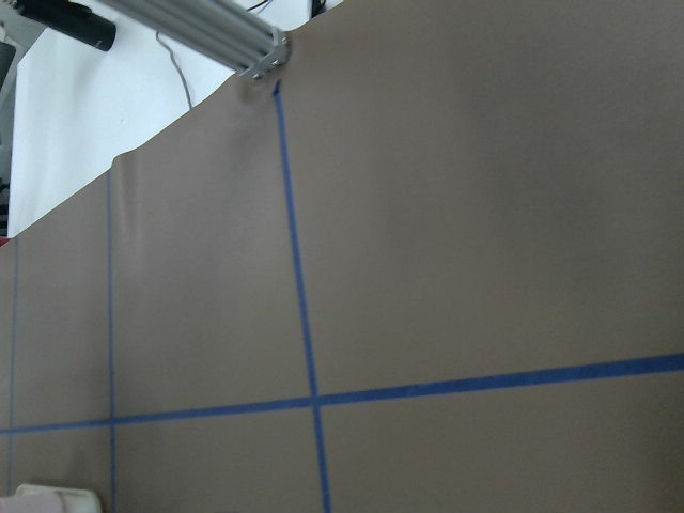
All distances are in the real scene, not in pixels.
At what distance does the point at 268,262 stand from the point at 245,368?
0.120 m

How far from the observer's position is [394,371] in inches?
16.69

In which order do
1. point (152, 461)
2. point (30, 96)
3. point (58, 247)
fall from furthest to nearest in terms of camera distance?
point (30, 96) → point (58, 247) → point (152, 461)

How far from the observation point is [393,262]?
1.437 ft

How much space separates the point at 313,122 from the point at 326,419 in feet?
0.988

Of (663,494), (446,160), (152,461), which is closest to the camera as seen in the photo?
(663,494)

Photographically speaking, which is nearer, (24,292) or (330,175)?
(330,175)

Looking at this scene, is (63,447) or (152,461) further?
(63,447)

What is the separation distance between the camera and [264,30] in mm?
526

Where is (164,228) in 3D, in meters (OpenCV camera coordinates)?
(-0.248, -0.037, 0.683)

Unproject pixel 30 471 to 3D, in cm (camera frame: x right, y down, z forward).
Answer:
(-55.2, 38.3, 86.8)

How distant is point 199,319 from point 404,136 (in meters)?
0.339

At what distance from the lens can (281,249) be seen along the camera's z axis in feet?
1.743

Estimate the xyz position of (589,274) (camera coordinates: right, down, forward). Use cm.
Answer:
(16.8, 1.3, 33.7)

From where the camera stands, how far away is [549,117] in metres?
0.366

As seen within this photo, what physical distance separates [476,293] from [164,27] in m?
0.383

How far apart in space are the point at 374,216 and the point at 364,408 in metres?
0.174

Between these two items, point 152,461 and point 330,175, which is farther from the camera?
point 152,461

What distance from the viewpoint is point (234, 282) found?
0.574 meters

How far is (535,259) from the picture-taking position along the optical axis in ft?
1.184

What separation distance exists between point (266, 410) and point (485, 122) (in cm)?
35.3

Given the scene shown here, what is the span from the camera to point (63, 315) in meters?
0.855

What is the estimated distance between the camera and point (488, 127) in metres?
0.396
